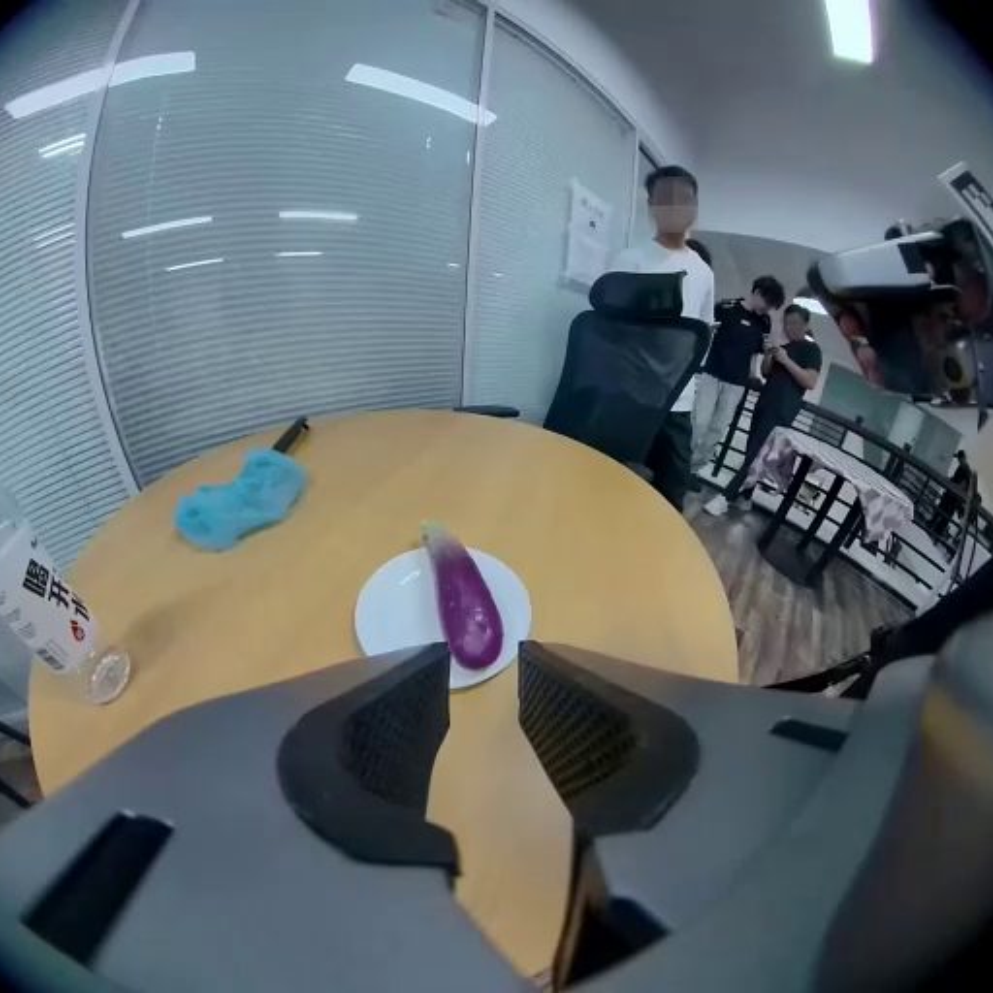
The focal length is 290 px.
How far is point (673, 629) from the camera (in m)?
0.239
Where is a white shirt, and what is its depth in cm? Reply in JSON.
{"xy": [664, 255], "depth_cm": 80.7}
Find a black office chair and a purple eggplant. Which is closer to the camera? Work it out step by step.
Black office chair: pixel (627, 379), depth ≈ 80.3 cm
Purple eggplant: pixel (466, 602), depth ≈ 20.8 cm
Compare the depths: 20.8 < 80.3
Answer: purple eggplant
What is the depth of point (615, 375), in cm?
83.4
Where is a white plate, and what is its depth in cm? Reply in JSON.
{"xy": [383, 617], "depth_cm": 23.3}
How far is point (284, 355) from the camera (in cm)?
63.0
